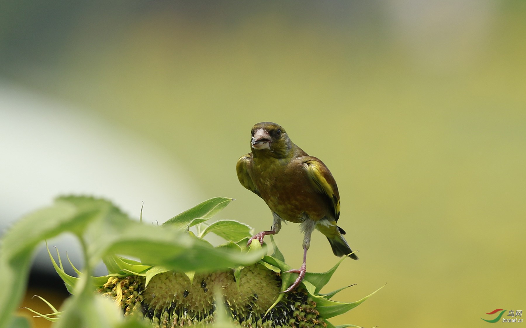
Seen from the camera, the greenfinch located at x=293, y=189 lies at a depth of 47.8 cm.
